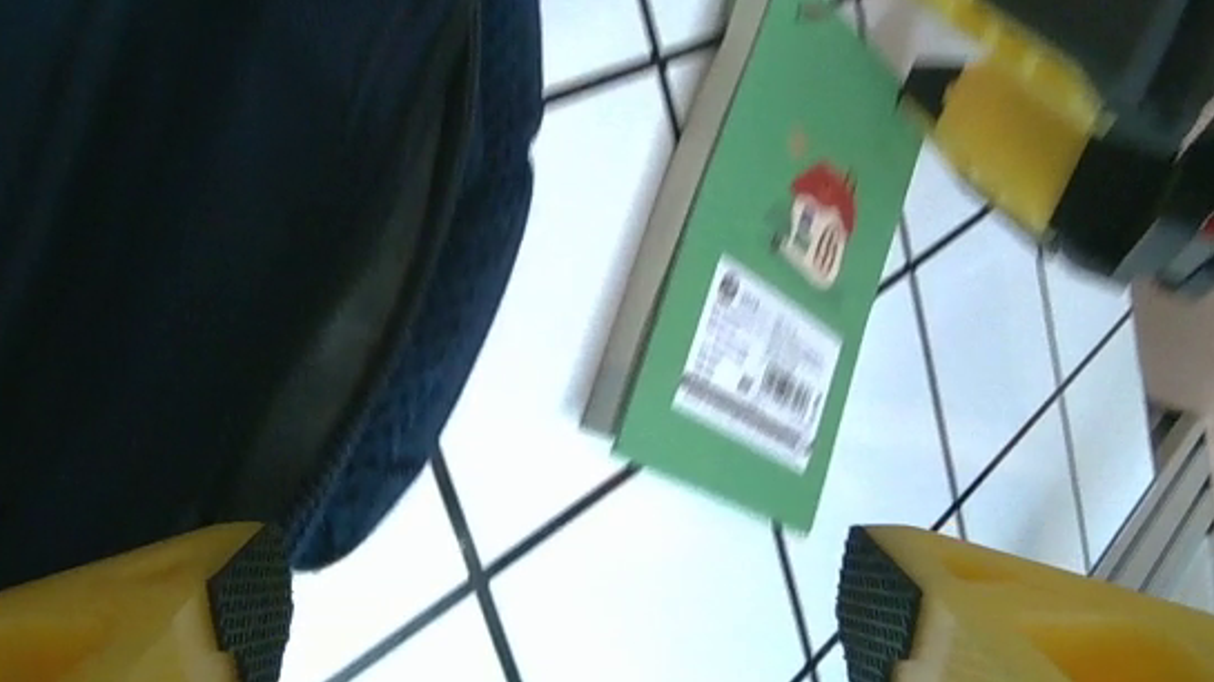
Query: Quick question, how long is the book located at (756, 275)?
Result: Roughly 6 in.
